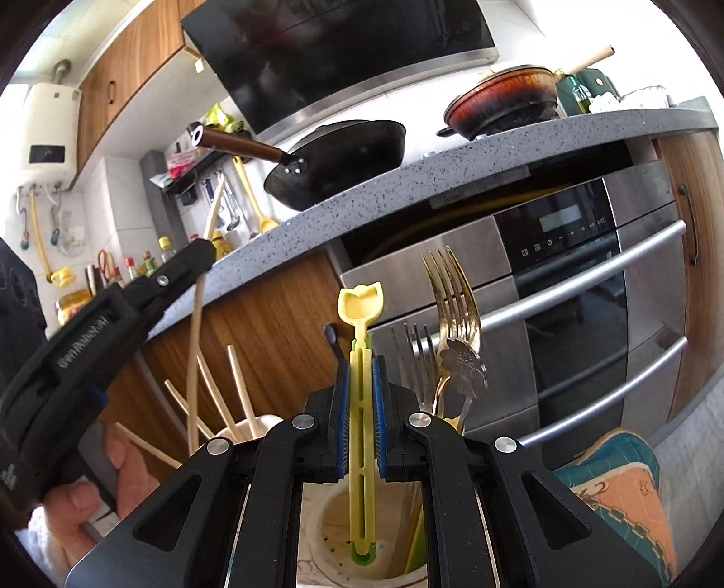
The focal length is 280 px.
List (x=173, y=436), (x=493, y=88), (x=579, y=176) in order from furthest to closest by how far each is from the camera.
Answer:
(x=173, y=436) > (x=493, y=88) > (x=579, y=176)

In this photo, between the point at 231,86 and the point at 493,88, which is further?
the point at 231,86

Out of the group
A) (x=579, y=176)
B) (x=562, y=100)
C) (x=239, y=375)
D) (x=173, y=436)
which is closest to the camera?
(x=239, y=375)

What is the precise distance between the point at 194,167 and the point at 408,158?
743 millimetres

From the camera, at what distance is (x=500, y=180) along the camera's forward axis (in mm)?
372

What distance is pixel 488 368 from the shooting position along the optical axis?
33.6 cm

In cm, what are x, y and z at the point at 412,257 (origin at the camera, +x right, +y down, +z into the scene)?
(5.8, -4.8, 31.8)

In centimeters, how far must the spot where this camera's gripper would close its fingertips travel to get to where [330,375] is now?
25.6

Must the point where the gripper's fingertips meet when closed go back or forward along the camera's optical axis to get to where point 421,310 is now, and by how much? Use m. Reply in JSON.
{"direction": "forward", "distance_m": 0.203}

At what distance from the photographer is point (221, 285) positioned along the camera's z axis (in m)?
0.334

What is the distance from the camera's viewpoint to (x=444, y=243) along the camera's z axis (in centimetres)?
30.8

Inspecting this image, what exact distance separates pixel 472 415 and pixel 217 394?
339mm

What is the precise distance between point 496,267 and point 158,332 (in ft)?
1.716

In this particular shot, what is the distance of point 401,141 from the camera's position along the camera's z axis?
544 mm

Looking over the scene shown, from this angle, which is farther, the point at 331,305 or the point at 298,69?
the point at 298,69

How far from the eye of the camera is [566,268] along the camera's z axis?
0.947 ft

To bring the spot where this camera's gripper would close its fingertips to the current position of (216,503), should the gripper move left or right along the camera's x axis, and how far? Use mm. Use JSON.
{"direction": "left", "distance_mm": 35}

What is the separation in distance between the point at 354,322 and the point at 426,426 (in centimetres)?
7.3

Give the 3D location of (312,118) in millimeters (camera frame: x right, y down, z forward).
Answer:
(-164, -596, 771)

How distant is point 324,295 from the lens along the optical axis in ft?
1.133

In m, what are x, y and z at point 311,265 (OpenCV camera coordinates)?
(-0.063, -0.041, 0.339)

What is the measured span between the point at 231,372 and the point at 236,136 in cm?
36.9

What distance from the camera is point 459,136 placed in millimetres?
747

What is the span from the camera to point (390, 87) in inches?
28.51

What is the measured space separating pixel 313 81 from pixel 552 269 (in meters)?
0.847

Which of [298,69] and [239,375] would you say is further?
[298,69]

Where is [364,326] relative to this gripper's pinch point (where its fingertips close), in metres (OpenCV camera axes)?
(0.000, -0.023, 0.007)
